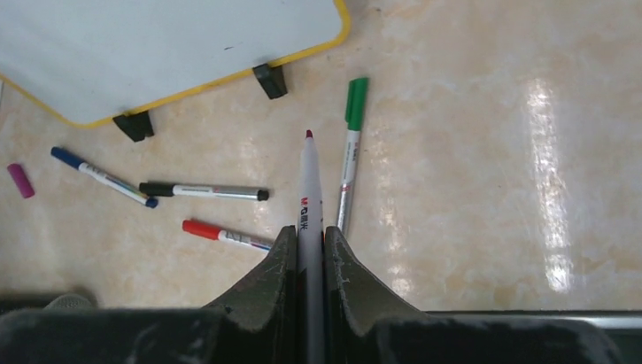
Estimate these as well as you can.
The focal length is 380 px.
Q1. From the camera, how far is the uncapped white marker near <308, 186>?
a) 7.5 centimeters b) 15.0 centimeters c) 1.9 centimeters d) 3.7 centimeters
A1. b

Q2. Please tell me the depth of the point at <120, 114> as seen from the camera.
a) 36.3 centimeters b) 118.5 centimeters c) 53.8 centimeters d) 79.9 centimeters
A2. a

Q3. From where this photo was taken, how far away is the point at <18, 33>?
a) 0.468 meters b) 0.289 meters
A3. b

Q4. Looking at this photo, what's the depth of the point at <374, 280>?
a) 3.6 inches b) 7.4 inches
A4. a

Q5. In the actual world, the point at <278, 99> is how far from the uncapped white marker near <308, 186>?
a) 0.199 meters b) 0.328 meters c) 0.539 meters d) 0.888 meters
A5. a

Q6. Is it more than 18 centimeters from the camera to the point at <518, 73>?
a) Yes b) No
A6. a

